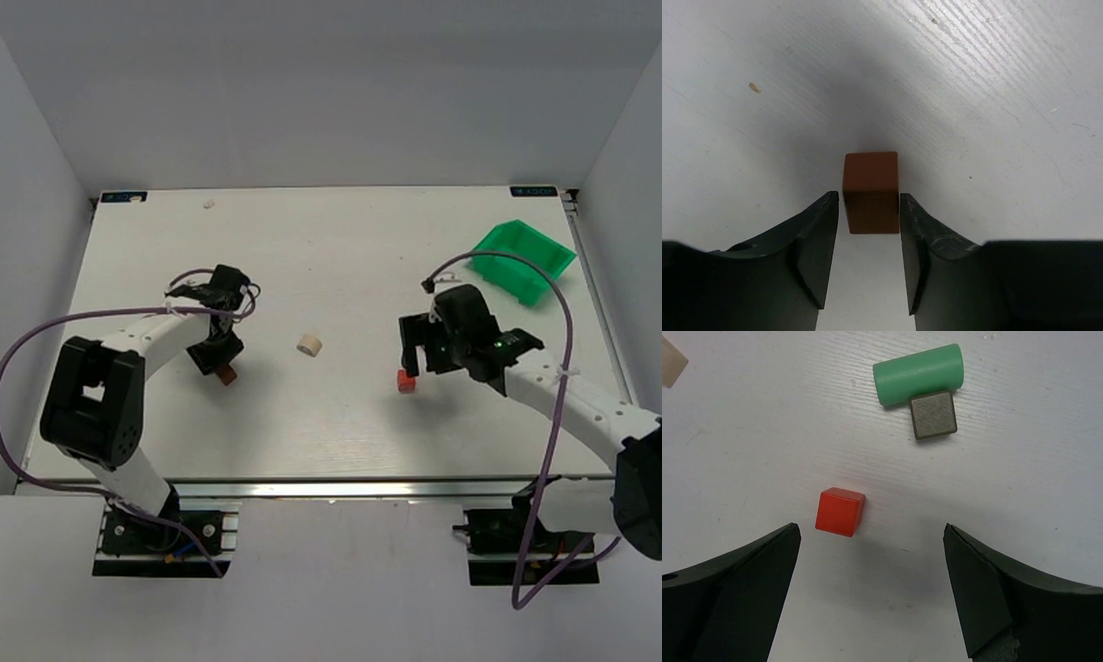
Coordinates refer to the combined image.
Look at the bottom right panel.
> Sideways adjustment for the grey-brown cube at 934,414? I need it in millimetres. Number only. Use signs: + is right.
41
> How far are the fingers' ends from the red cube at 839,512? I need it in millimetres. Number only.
60
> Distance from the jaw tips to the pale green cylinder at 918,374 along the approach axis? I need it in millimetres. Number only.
100
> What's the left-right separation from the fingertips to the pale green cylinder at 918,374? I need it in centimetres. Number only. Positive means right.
3.0
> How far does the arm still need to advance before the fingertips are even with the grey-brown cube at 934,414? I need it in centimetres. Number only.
8.1
